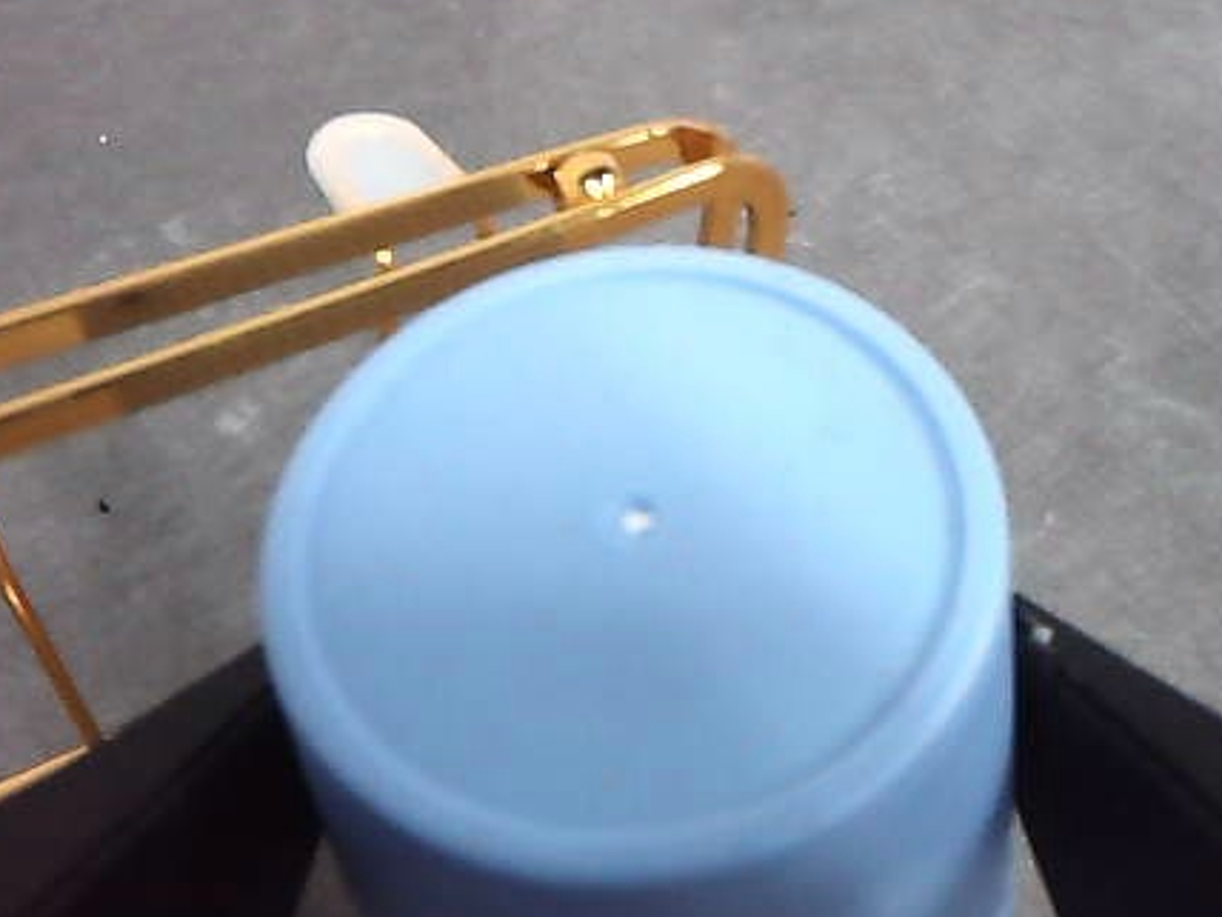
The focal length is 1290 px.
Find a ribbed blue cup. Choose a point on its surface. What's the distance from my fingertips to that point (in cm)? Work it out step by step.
Where the fingertips would meet: at (669, 643), depth ≈ 13.3 cm
Ribbed blue cup: at (638, 549), depth ≈ 9.1 cm
Ahead = object depth − fingertip depth = 9.1 − 13.3 = -4.2 cm
Right of the fingertips ≈ -0.2 cm
Down from the fingertips ≈ -1.5 cm
Total distance = √(ahead² + right² + down²) = √((-4.2)² + (-0.2)² + (-1.5)²) = 4.5 cm
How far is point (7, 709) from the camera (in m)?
0.291
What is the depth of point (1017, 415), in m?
0.375
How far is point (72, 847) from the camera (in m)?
0.084
